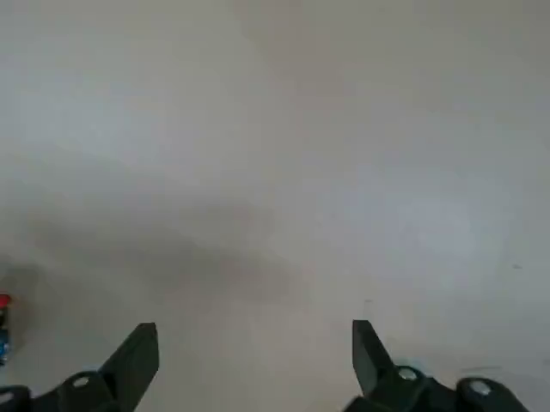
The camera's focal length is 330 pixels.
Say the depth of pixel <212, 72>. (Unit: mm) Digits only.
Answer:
356
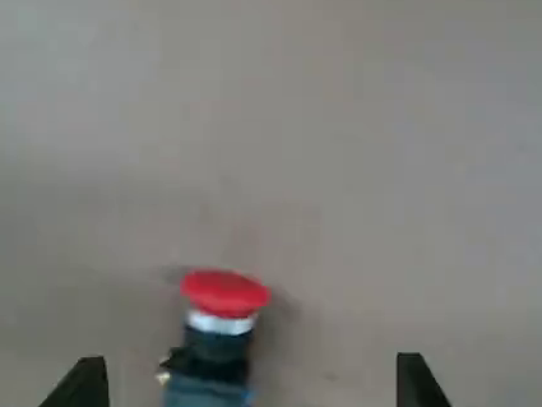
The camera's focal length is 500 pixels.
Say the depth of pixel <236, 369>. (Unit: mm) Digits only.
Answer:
204
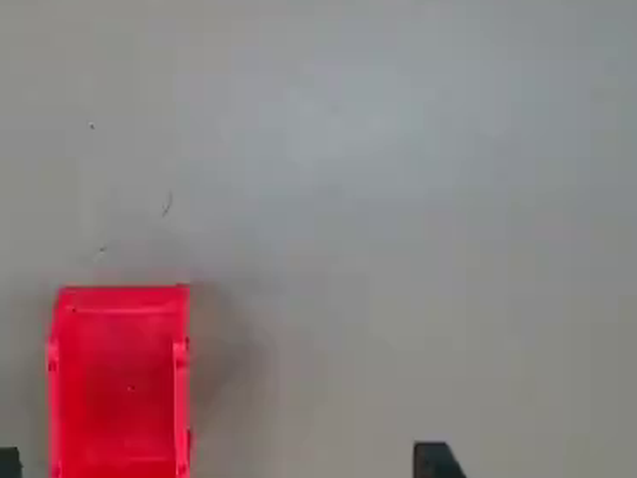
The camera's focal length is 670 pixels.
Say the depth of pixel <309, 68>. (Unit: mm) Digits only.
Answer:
596
